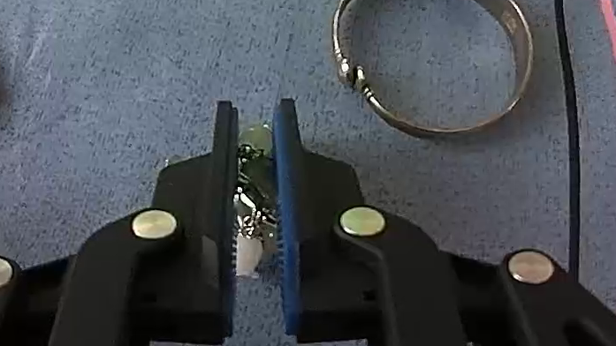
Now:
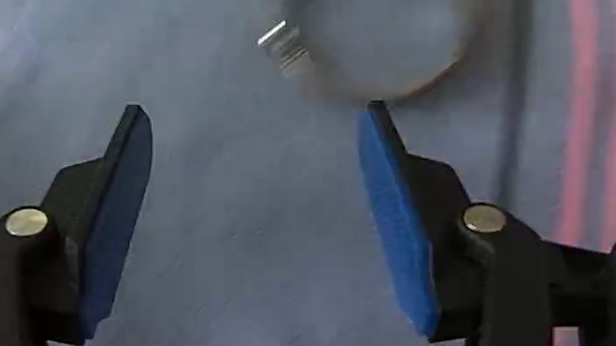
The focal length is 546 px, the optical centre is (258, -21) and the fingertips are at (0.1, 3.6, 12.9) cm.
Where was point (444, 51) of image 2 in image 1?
[507, 87]
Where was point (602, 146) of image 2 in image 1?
out of view
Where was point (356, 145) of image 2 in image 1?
[433, 180]
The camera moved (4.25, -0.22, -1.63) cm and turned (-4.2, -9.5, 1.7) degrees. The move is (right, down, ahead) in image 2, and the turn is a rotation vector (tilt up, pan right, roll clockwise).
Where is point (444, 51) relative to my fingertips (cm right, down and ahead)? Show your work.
Match in image 1: (507, 87)
Lens distortion: large, but it has little effect on this depth
Without the rotation = (507, 87) rotated by (4.2, 9.5, -1.7) degrees = (625, 45)
Disparity in x = 625 - 444 = 181 px
Pixels from centre = 625 - 258 = 367 px
Depth = (focal length * move right - pixels from centre * move ahead) / disparity = (546 * 4.25 - 367 * (-1.63)) / 181 = (2320.5 - (-598.21)) / 181 = 2918.71 / 181 = 16.1 cm
Right of the camera ~ 5.8 cm
Down from the camera ~ 2.2 cm
From the fingertips = (right, down, depth) - fingertips = (5.8, 2.2, 16.1) - (0.1, 3.6, 12.9) = (5.7, -1.4, 3.2) cm
Between the fingers? no
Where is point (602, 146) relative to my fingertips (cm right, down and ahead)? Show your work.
Match in image 1: out of view, so can't triangulate
Estimated depth ~ 12.6 cm
Right of the camera ~ 9.7 cm
Down from the camera ~ 4.7 cm
From the fingertips = (right, down, depth) - fingertips = (9.7, 4.7, 12.6) - (0.1, 3.6, 12.9) = (9.6, 1.1, -0.3) cm
Between the fingers? no
